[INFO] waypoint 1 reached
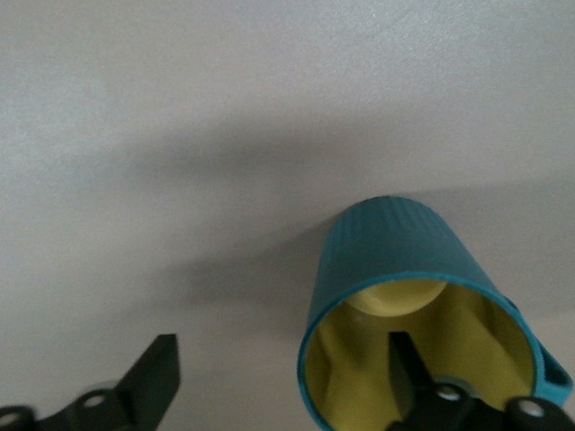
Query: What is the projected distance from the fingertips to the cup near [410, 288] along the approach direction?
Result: 2.5 inches
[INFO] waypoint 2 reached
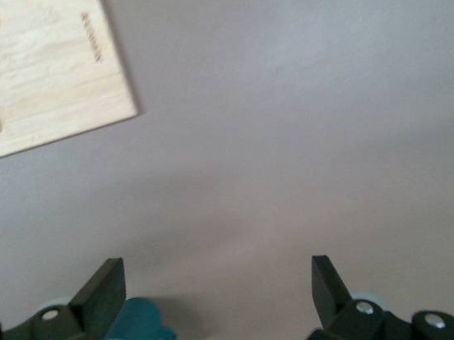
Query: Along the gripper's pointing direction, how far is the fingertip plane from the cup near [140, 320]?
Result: 10.3 inches
